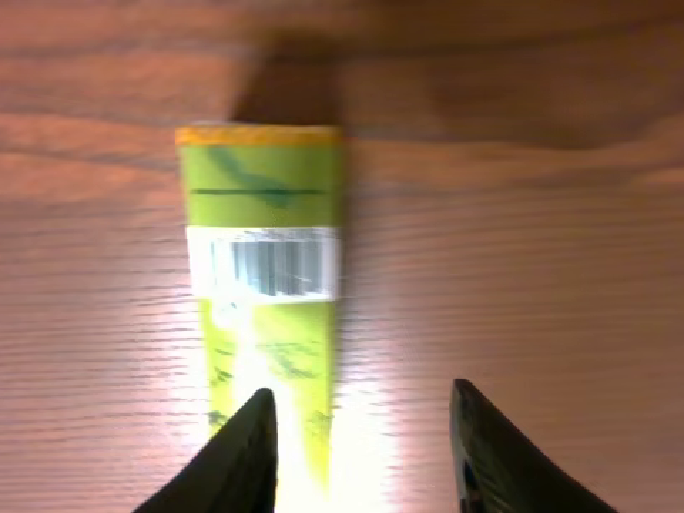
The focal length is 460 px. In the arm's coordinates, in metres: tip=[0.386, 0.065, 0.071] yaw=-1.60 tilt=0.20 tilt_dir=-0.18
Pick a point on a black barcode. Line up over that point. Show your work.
Black barcode: at (264, 264)
Going straight down, the gripper lands at: (348, 293)
Gap right in the picture ≈ -0.023 m
Gap up in the picture ≈ 0.026 m
Picture right, in the arm's axes = (cos(yaw), sin(yaw)) = (cos(-1.60), sin(-1.60)) = (-0.029, -1.000)
Picture up, in the arm's axes = (-sin(yaw), cos(yaw)) = (1.000, -0.029)
Move = gap right × picture right + gap up × picture up = -0.023 × (-0.029, -1.000) + 0.026 × (1.000, -0.029) = (0.027, 0.022) m
Target = tip + move = (0.386, 0.065) + (0.027, 0.022) = (0.413, 0.087) m
Length of the move = √(0.027² + 0.022²) = 0.035 m
Lined up to begin with (within 0.02 m)? 0.035 ≥ 0.02, so no
